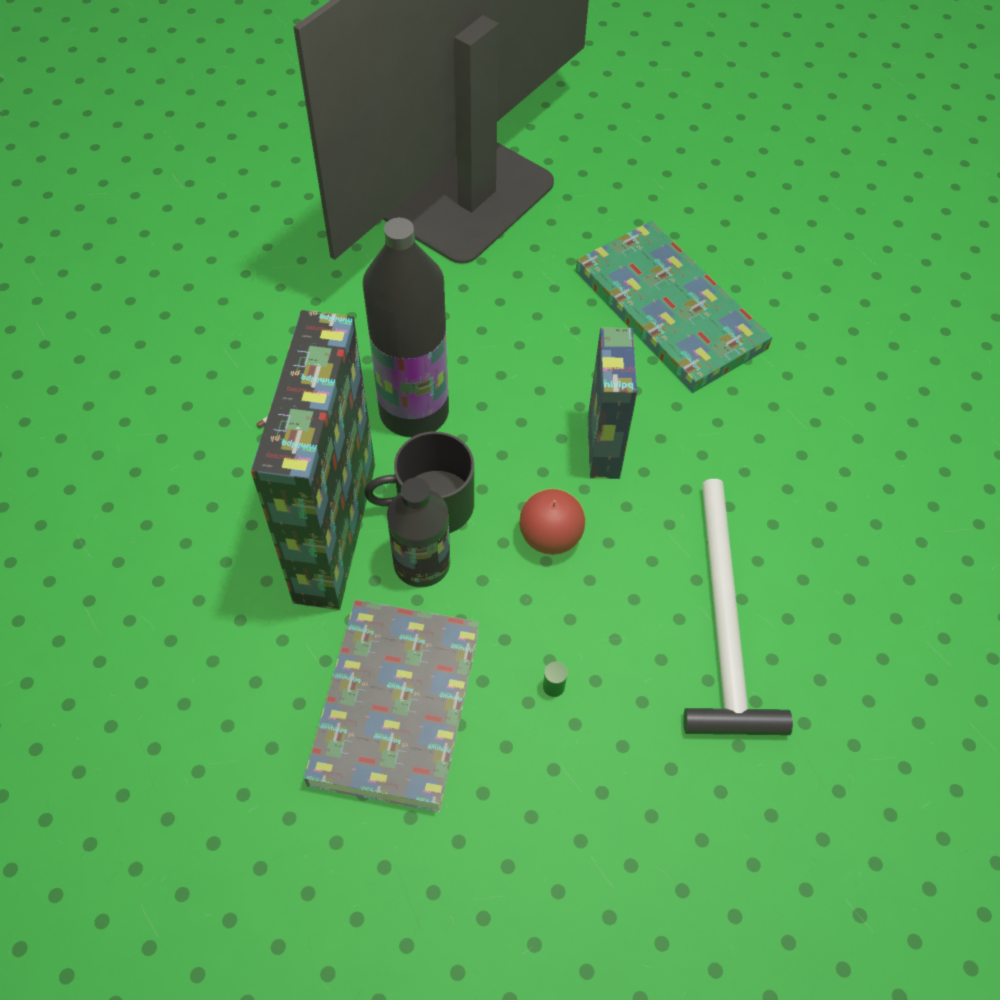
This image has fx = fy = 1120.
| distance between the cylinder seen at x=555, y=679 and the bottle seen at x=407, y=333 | 0.4 meters |
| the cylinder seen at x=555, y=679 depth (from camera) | 1.2 meters |
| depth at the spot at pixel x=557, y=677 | 1.2 meters |
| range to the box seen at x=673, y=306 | 1.5 meters |
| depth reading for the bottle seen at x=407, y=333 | 1.2 meters |
